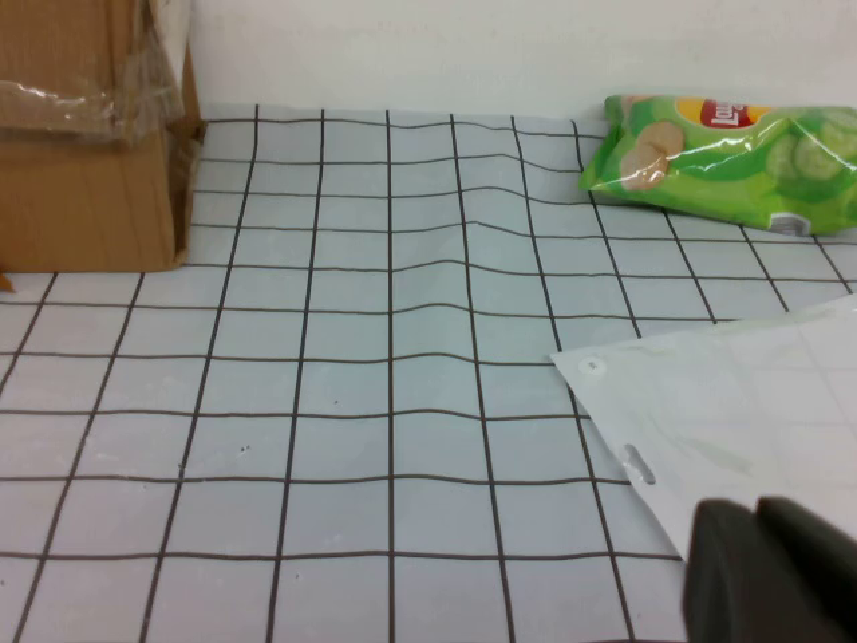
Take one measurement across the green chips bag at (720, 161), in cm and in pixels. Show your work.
Physical size ≈ 7.3 cm
Edge pixels: (717, 218), (724, 102)
Size in the image = √((724 - 717)² + (218 - 102)²) = 116 px
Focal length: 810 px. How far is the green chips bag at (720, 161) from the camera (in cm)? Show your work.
Distance from the camera = focal length · physical size / size in the image = 810 · 7.3 / 116 = 51.0 cm
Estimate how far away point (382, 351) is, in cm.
40.5
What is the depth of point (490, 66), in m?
0.548
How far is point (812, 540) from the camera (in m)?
0.100
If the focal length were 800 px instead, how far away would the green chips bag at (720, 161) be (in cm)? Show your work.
Distance from the camera = focal length · physical size / size in the image = 800 · 7.3 / 116 = 50.3 cm
